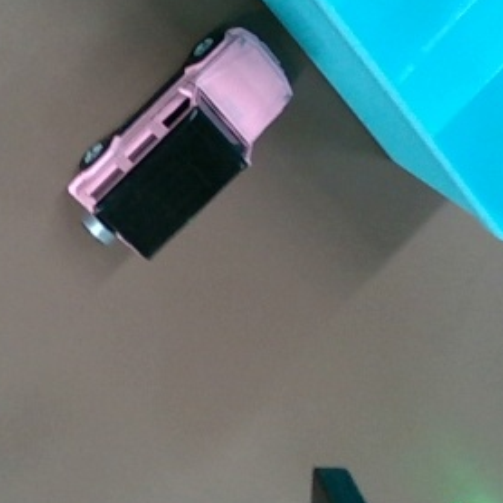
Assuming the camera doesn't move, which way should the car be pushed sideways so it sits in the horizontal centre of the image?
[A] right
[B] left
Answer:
A
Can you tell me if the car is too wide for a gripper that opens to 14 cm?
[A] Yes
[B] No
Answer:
B
